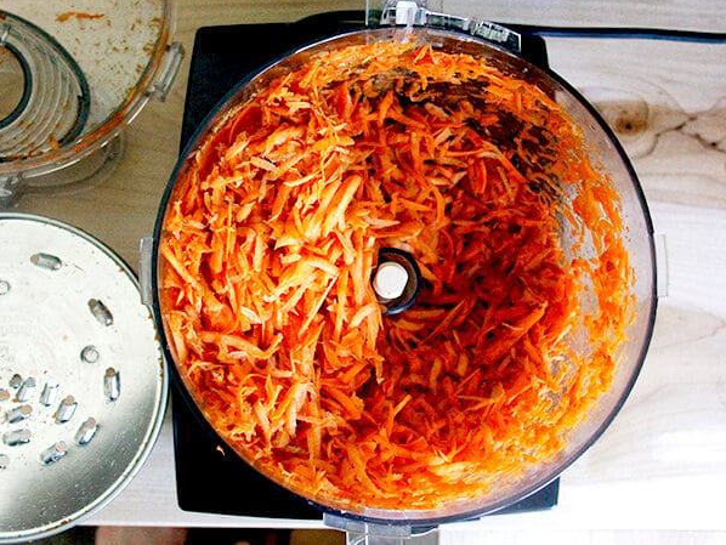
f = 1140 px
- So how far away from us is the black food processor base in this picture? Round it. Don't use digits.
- fifty-nine centimetres
